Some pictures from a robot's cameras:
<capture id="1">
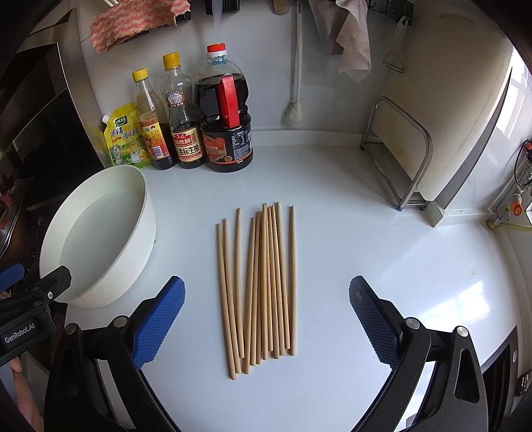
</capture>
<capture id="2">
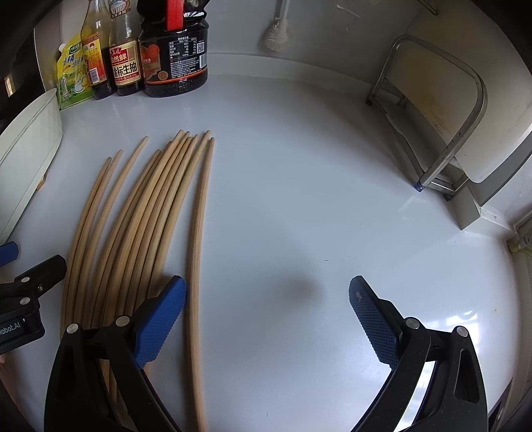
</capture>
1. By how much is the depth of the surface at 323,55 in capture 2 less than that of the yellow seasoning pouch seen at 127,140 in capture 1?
5.8 inches
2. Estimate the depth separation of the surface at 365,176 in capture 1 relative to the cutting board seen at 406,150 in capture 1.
4.2 inches
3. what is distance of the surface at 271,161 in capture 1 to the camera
17.1 inches
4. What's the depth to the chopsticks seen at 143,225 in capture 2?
4.9 inches
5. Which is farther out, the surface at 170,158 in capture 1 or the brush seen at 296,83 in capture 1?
the surface at 170,158 in capture 1
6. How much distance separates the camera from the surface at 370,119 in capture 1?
15.5 inches
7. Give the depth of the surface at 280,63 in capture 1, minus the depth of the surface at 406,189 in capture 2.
4.9 inches
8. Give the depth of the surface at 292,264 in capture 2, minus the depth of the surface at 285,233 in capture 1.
-7.6 inches
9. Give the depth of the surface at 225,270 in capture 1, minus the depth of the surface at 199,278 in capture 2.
6.6 inches
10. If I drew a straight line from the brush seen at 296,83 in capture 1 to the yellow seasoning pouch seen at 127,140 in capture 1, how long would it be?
16.7 inches
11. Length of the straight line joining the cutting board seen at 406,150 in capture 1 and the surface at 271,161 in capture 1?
11.2 inches
